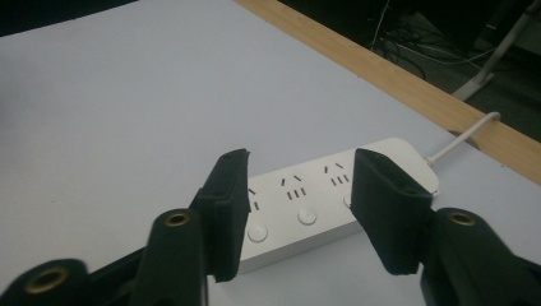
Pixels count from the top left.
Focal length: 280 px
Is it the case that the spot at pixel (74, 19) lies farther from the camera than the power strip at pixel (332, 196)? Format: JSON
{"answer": true}

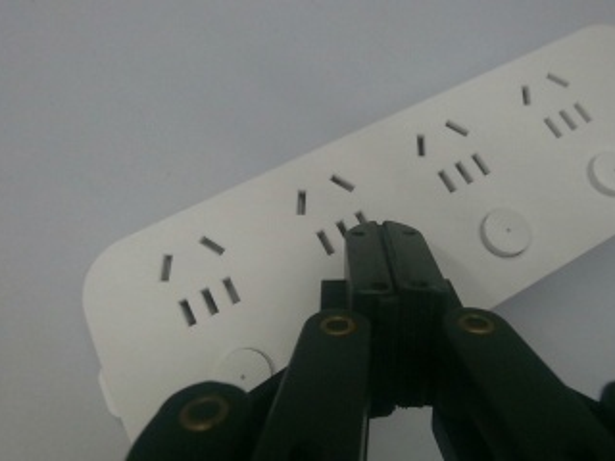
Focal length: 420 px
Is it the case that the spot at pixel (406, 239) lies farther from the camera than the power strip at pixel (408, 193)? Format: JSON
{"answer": false}

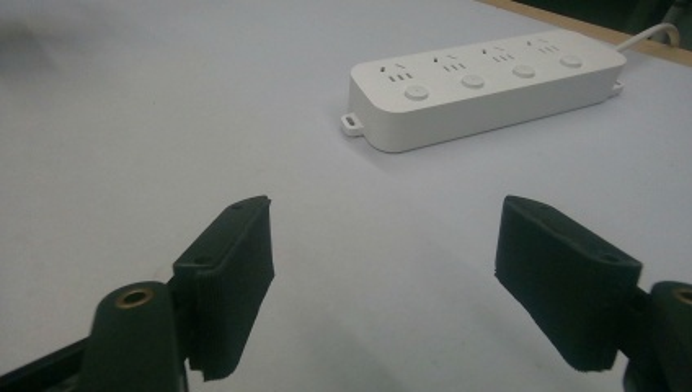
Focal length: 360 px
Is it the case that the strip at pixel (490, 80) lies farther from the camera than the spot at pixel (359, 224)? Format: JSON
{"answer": true}

